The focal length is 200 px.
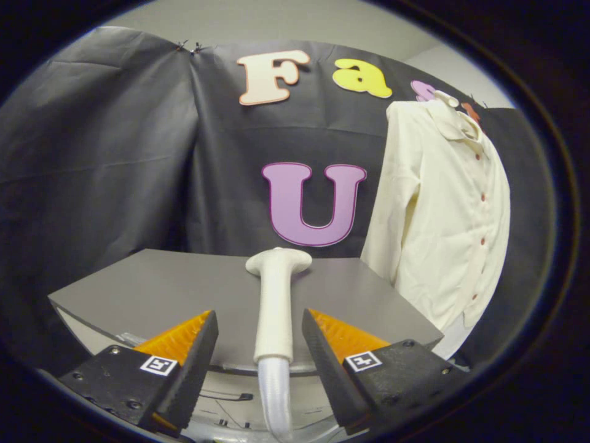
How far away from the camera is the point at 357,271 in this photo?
361mm

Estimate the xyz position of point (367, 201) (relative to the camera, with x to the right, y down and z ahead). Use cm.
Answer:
(24.2, -7.6, 63.4)

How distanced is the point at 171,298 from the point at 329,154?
59.1 cm

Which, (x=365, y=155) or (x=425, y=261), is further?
(x=365, y=155)

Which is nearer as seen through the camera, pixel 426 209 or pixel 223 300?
pixel 223 300

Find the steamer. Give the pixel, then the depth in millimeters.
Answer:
[275,301], 187 millimeters

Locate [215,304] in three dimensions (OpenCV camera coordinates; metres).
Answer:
(-0.097, 0.120, 0.220)

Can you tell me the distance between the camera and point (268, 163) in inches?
23.50

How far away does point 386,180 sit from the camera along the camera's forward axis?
1.028ft

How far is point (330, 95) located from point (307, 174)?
0.350m

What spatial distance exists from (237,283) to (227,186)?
404mm

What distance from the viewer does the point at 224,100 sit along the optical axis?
1.735ft

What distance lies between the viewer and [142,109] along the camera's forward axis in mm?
336

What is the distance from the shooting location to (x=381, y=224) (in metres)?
0.325

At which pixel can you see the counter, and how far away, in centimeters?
[160,289], 22.9 centimeters

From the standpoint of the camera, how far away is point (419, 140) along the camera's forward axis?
0.282 metres

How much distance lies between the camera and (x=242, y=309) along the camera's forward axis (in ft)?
0.713

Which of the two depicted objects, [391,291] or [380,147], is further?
[380,147]

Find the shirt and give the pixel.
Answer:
(442, 210)

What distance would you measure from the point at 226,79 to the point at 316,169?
0.497 m
